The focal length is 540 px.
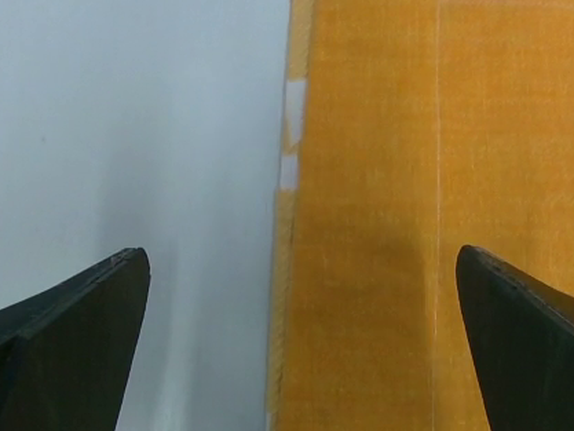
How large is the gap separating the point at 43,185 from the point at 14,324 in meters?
0.115

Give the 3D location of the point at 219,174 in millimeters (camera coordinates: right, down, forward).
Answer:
(-24, -15, 191)

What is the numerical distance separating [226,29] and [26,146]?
87mm

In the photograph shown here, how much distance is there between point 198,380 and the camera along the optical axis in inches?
6.94

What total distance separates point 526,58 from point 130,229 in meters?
0.154

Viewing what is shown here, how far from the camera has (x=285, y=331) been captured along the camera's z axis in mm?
176

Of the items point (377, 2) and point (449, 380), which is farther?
point (377, 2)

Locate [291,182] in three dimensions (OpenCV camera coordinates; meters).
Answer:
(0.001, -0.012, 0.186)

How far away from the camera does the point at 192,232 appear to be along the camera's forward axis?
0.187 meters

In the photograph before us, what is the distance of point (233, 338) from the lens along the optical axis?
0.585ft

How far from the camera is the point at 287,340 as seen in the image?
0.175 metres

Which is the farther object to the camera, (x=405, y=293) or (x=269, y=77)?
(x=269, y=77)

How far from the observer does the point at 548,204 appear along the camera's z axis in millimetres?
176

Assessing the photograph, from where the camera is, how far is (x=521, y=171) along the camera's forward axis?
18.0 cm

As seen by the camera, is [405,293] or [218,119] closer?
[405,293]

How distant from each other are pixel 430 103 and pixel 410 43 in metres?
0.025

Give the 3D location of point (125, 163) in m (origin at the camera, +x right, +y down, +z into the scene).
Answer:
(-0.058, -0.019, 0.195)

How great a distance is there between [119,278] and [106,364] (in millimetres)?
20

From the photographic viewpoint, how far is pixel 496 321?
0.119 meters

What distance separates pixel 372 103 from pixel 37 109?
126mm

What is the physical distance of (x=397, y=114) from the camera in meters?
0.189
